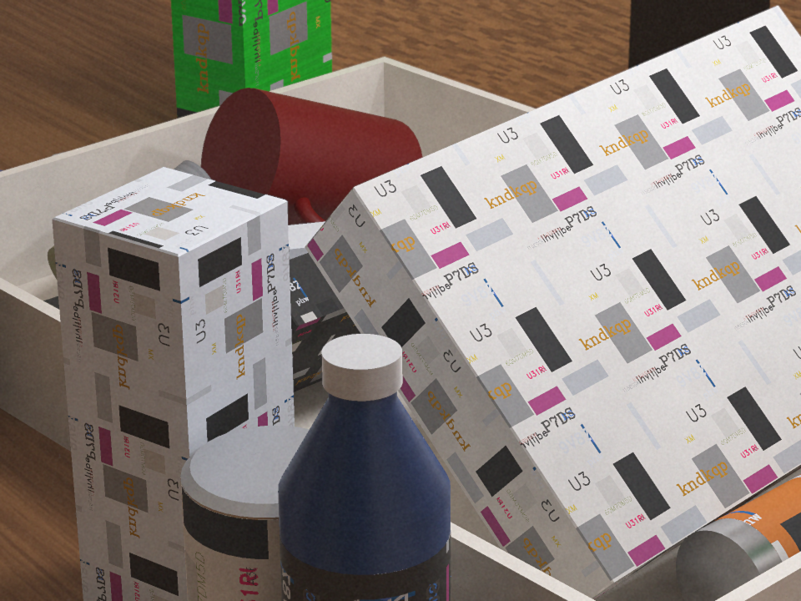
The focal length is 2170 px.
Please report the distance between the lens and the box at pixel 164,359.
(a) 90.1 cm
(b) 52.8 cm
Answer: a
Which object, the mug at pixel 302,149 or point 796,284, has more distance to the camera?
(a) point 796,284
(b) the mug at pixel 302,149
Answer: b
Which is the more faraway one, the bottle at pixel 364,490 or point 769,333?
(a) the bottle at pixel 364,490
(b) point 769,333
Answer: b
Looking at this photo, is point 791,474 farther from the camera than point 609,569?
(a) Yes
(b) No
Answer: a
